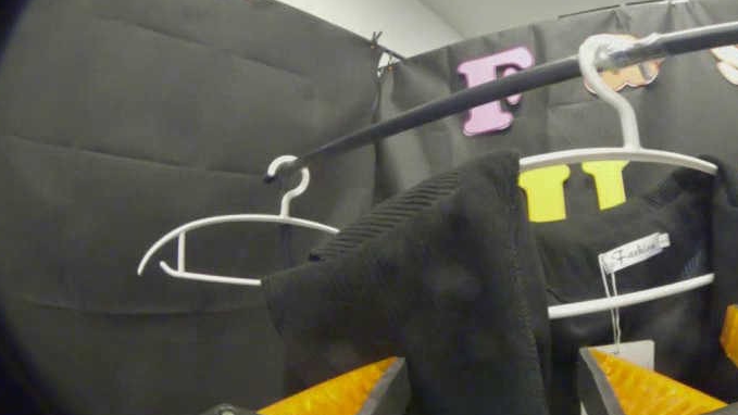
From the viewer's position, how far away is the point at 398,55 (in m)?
1.513

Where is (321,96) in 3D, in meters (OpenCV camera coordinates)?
(-0.196, -0.445, 1.211)

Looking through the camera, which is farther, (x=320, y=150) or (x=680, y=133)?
(x=680, y=133)

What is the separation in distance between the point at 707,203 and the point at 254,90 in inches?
45.16

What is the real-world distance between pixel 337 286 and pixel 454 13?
2923mm

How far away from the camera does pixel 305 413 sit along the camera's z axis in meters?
0.105

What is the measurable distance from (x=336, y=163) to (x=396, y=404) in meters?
1.103

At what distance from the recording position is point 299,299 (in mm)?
163

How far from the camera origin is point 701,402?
5.5 centimetres

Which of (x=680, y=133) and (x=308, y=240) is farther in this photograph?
(x=308, y=240)

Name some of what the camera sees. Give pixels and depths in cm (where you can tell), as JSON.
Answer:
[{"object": "black knit garment", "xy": [438, 277], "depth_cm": 15.4}, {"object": "empty white hanger", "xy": [249, 218]}]

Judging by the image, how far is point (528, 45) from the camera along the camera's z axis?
1.012 meters

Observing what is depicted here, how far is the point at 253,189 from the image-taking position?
0.967 metres

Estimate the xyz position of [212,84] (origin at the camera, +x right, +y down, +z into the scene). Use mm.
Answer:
(-508, -390, 925)

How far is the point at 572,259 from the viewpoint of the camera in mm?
196

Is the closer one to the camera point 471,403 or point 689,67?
point 471,403

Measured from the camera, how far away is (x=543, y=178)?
0.855 meters

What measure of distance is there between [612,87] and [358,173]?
921 mm
